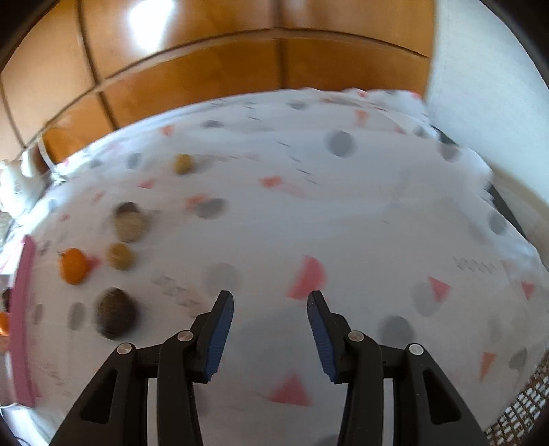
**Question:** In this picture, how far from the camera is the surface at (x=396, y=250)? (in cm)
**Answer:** roughly 15.9 cm

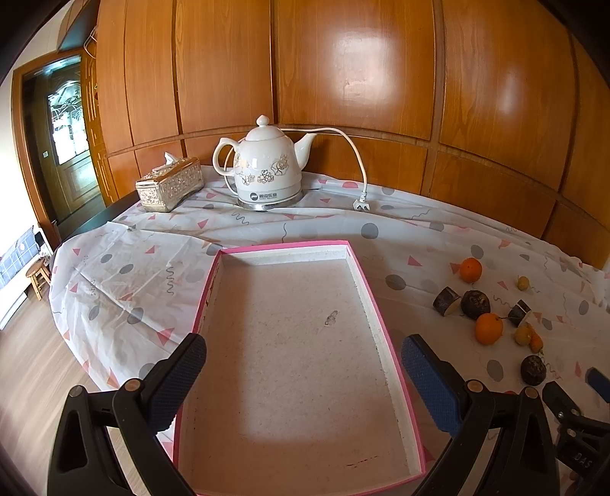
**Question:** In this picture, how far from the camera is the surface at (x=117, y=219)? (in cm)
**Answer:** roughly 52.2 cm

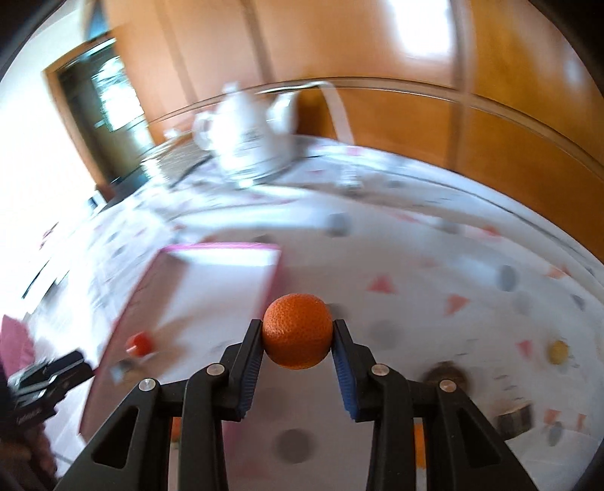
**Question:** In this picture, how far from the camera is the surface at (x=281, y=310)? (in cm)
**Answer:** roughly 11.5 cm

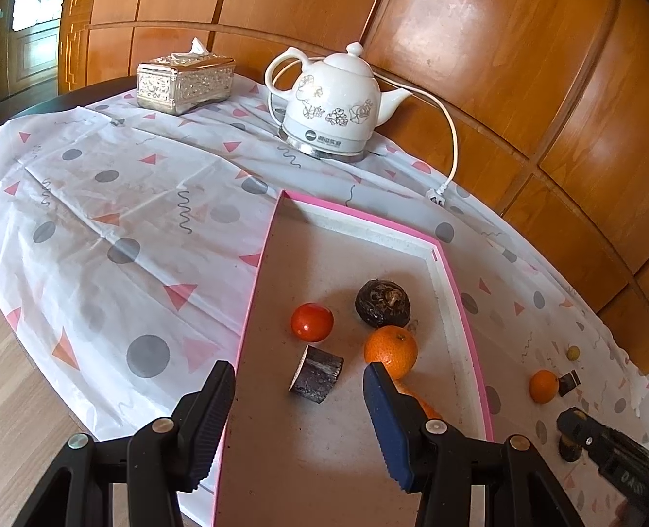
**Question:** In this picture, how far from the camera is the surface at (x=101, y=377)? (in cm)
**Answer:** roughly 14.9 cm

